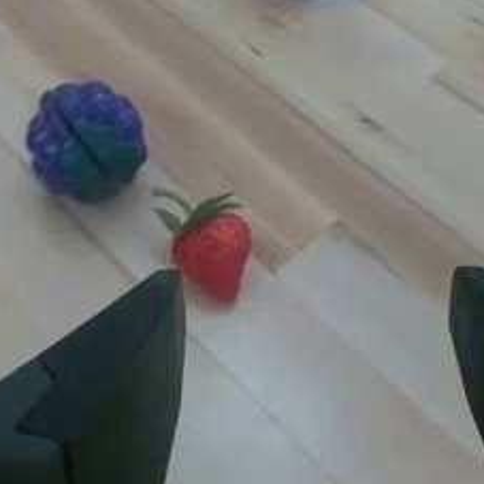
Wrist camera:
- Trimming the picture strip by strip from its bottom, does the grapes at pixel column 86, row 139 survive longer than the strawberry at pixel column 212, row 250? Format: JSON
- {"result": "yes"}
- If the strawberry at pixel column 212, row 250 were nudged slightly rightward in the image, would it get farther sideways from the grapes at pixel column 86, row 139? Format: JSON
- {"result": "yes"}
